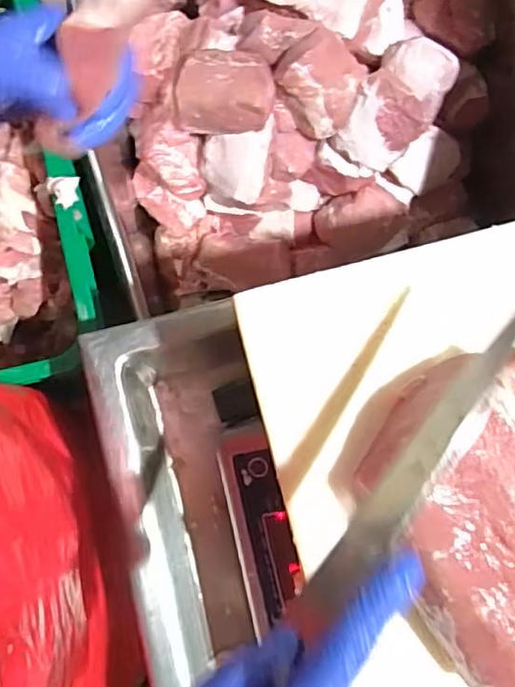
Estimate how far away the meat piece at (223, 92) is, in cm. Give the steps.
Opposite edges: (172, 92), (274, 92)
Physical size: about 16.1 cm
Size in the image = 274 - 172 = 102 px
Focal length: about 610 px
Depth = focal length * physical size / size in the image = 610 * 16.1 / 102 = 96.3 cm
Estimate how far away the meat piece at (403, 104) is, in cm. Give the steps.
Opposite edges: (435, 42), (360, 167)
Physical size: about 24.1 cm
Size in the image = sqrt((435 - 360)^2 + (167 - 42)^2) = 146 px
Depth = focal length * physical size / size in the image = 610 * 24.1 / 146 = 100.7 cm
